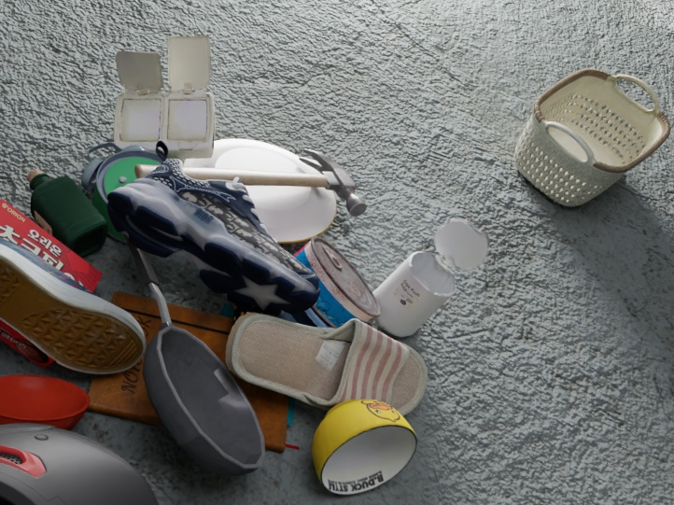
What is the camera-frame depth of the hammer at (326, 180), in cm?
116.5
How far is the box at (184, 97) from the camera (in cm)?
120.8
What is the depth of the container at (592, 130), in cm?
140.0
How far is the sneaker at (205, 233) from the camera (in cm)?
101.1
